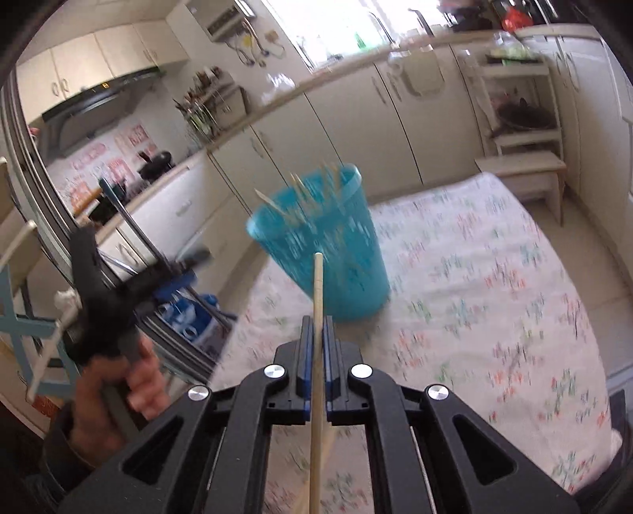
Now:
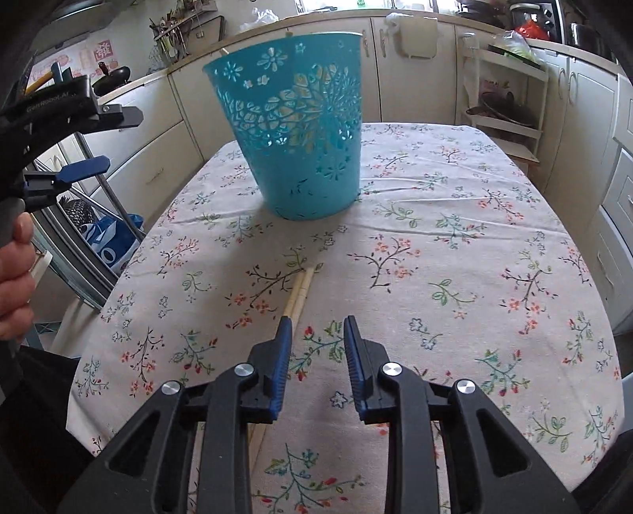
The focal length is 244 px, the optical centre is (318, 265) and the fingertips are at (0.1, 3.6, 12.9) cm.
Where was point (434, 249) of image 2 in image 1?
[441, 338]
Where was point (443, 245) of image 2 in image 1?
[449, 333]
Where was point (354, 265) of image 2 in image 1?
[382, 359]
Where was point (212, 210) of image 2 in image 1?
[280, 313]
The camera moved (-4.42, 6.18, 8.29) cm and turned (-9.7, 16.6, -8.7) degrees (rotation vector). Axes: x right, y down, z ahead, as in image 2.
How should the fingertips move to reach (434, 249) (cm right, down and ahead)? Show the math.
In image 1: (441, 338)
Lens distortion: too large to triangulate
Depth ≈ 17.8 cm
Right of the camera ≈ 9.2 cm
Down from the camera ≈ -1.2 cm
Offset = (right, down, depth) − fingertips = (9.2, -1.2, 17.8) − (0.1, 3.6, 12.9) = (9.1, -4.8, 4.9) cm
Between the fingers? no
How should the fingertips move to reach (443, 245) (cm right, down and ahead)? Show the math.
In image 1: (449, 333)
Lens distortion: significant, but it mostly cancels in the depth
With the camera's turn undone = (449, 333) rotated by (9.7, -16.6, 8.7) degrees = (359, 297)
Disparity in x = 359 − 443 = -84 px
Pixels from centre = 359 − 318 = 41 px
Depth = (focal length × move right − pixels from centre × move ahead) / disparity = (244 × (-4.42) − 41 × 8.29) / (-84) = (-1078.48 − 339.89) / (-84) = -1418.37 / (-84) = 16.9 cm
Right of the camera ≈ 9.6 cm
Down from the camera ≈ -1.5 cm
Offset = (right, down, depth) − fingertips = (9.6, -1.5, 16.9) − (0.1, 3.6, 12.9) = (9.5, -5.1, 4.0) cm
Between the fingers? no
